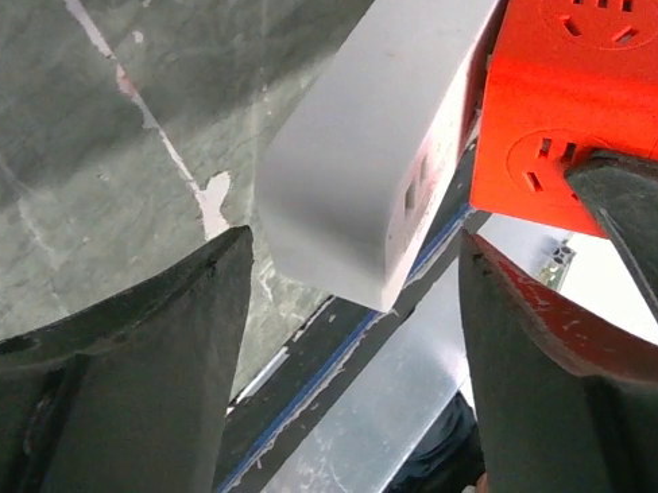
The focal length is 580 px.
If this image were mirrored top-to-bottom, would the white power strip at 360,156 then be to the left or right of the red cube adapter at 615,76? left
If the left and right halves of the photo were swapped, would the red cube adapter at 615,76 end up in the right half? no
